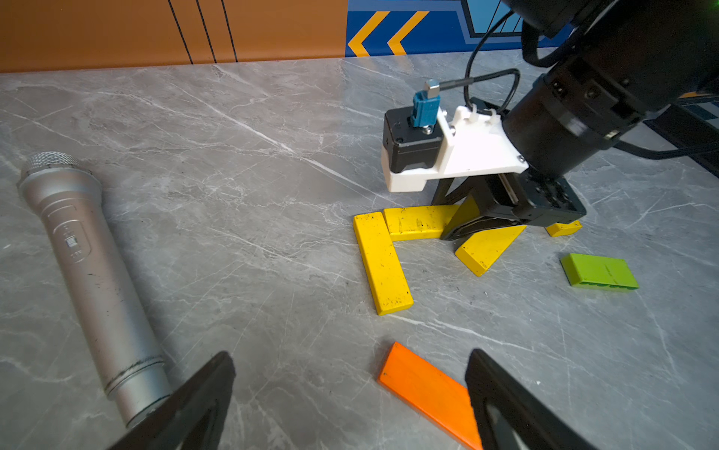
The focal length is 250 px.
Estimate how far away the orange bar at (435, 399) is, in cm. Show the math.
Real size ~ 3.0 cm
Opposite edges: (425, 415), (451, 378)
Size in pixels = sqrt((451 - 425)**2 + (415 - 378)**2) = 45 px
Distance = focal length * real size / size in pixels = 250 * 3.0 / 45 = 16.7 cm
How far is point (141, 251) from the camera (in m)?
0.227
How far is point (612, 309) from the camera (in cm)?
24.0
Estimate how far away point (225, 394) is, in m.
0.088
